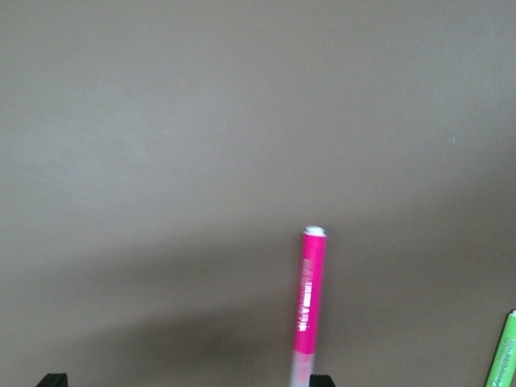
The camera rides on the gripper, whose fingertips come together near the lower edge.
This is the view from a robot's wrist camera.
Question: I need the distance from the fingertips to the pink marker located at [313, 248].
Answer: Around 167 mm.

